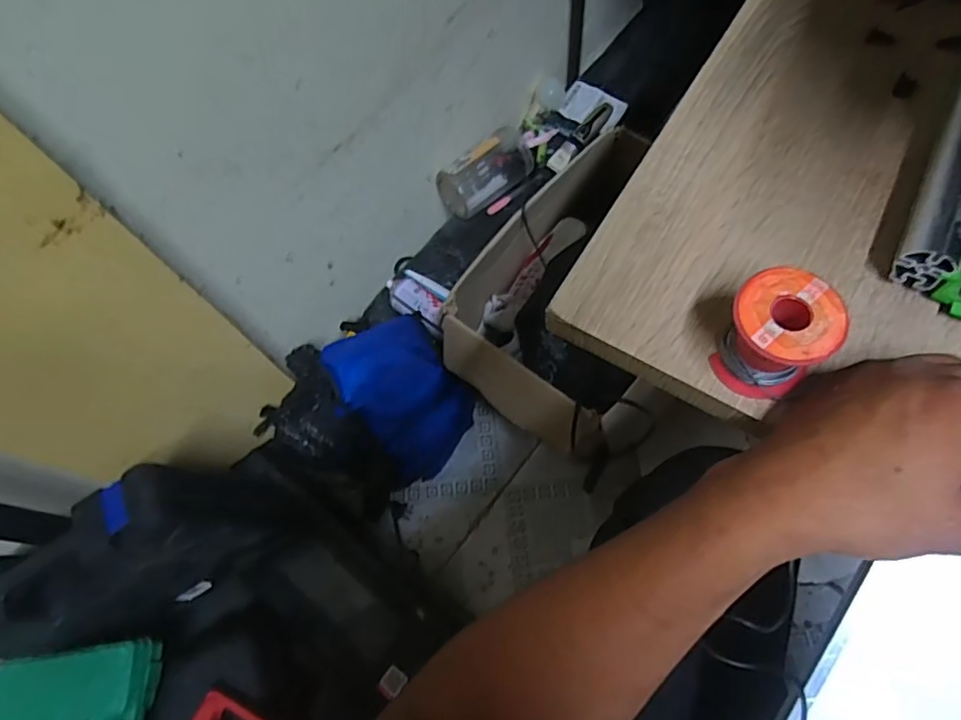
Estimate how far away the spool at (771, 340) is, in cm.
30.7
